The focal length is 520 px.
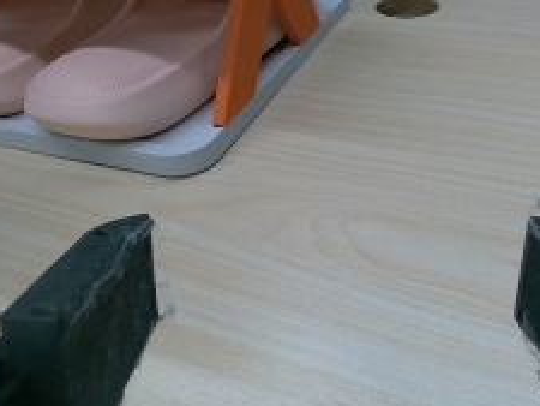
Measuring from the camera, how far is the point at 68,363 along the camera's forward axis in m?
0.065

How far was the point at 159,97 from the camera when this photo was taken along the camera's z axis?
262mm

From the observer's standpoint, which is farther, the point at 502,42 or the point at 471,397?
the point at 502,42

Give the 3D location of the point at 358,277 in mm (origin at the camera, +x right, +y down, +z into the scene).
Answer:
(34, 28, 198)

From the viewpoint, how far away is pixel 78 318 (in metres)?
0.067

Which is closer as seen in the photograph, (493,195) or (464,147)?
(493,195)

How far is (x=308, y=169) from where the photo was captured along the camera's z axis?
25.5 cm

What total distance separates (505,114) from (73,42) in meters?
0.263

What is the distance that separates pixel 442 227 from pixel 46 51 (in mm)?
251

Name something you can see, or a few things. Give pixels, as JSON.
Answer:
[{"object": "slippers", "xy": [80, 37]}]

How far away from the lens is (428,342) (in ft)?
0.565

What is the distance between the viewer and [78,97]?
0.256 metres

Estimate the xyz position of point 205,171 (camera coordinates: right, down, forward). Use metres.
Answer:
(-0.032, -0.016, 0.264)

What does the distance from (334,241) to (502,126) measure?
12.0cm

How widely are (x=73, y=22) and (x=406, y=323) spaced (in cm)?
28.1

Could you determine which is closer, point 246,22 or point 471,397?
point 471,397

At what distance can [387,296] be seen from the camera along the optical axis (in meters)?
0.190

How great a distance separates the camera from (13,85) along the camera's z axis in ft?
0.989
